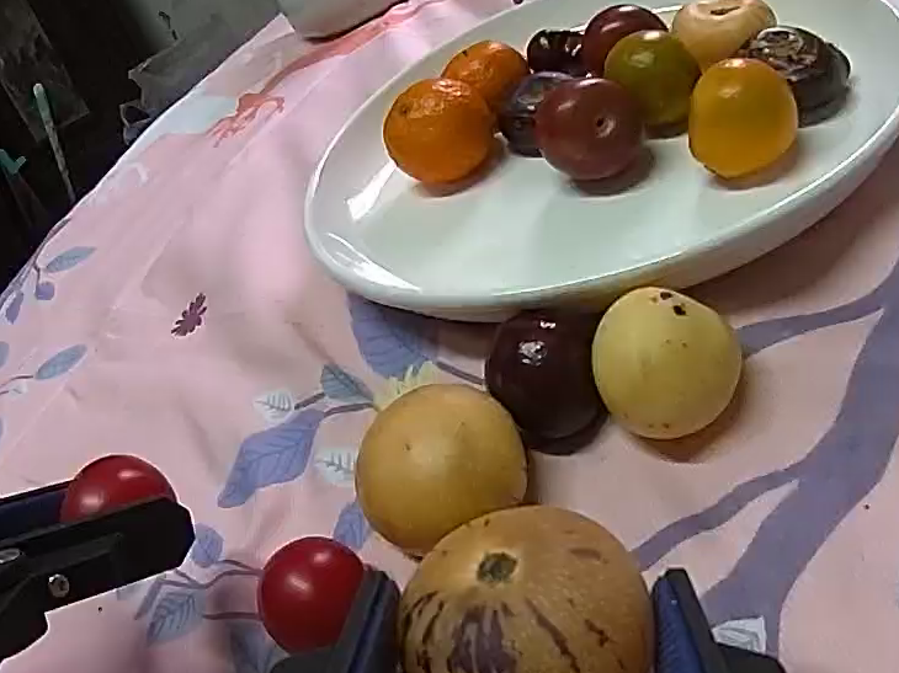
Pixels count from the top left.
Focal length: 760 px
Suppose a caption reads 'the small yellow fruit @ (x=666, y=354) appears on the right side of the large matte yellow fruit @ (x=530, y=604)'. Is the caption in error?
No.
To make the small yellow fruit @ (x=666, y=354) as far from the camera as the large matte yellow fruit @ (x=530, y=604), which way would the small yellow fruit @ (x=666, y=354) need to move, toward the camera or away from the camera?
Toward the camera.
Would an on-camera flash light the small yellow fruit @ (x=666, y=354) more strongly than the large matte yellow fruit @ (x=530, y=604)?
No.
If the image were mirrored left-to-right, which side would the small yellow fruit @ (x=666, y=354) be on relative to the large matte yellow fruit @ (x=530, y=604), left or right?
Left.
